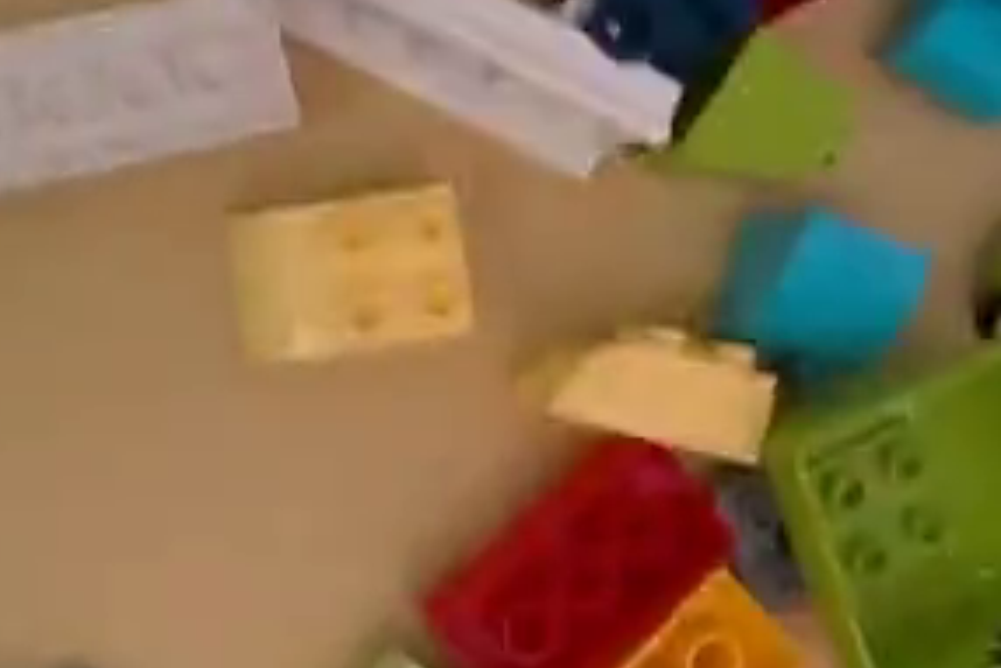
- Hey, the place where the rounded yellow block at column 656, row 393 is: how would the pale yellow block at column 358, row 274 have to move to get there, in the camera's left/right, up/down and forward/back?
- Right 6.2 cm / down 2.5 cm / forward 0.0 cm.
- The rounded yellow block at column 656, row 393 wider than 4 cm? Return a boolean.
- False
